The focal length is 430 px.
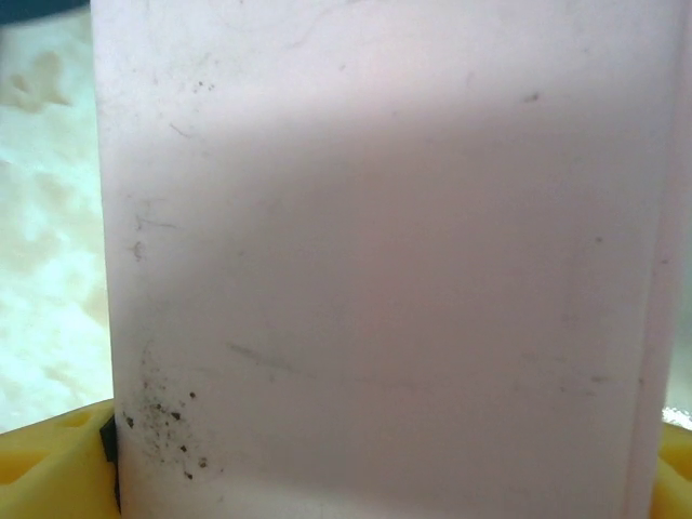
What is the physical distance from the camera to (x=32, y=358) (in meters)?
0.251

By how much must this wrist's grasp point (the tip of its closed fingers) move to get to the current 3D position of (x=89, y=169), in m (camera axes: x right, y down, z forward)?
(-0.125, -0.081, 0.111)

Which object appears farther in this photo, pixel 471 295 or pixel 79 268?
pixel 79 268

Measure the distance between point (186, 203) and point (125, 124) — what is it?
0.016 metres

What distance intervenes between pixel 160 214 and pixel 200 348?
0.021 metres

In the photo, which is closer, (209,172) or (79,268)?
(209,172)

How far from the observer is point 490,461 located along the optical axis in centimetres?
5.6

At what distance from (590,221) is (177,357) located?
5.9cm

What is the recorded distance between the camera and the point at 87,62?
194 mm

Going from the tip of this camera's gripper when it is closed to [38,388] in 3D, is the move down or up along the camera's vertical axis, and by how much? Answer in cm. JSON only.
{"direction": "down", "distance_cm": 3.9}

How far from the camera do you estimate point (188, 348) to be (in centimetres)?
6.4

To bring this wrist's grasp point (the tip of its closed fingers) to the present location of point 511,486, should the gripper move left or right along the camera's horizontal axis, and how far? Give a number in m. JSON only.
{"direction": "right", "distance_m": 0.021}

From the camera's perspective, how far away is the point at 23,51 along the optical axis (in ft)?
0.689

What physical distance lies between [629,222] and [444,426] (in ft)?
0.111

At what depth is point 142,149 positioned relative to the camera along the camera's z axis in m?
0.063

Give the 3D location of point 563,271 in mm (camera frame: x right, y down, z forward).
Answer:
(26, 1, 51)

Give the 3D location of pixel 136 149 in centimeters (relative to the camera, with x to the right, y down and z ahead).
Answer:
(-3.1, -1.7, 6.3)

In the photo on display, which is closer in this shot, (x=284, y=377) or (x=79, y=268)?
(x=284, y=377)

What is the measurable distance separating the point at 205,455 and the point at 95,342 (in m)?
0.195

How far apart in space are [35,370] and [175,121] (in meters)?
0.263

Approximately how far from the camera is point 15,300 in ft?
0.816

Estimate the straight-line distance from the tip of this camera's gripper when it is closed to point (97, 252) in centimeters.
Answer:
17.7

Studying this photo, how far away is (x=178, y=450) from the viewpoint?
2.53 inches

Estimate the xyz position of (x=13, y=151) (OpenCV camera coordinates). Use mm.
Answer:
(-180, -61, 227)

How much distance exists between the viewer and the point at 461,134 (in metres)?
0.051
